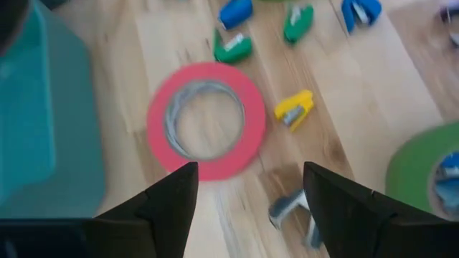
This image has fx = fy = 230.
Input: How far is it, along the gripper's heading, from the fingertips to the yellow stapler at (292,110), in cm? Just the number.
Output: 11.2
Input: How far must I translate sideways so my jaws align with the yellow stapler at (292,110), in cm? Just the number. Positive means right.
Output: +4.6
